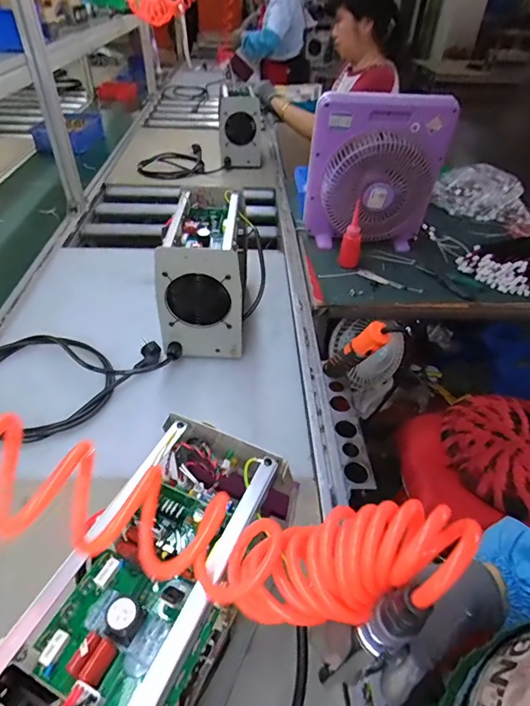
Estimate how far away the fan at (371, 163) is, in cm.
108.0
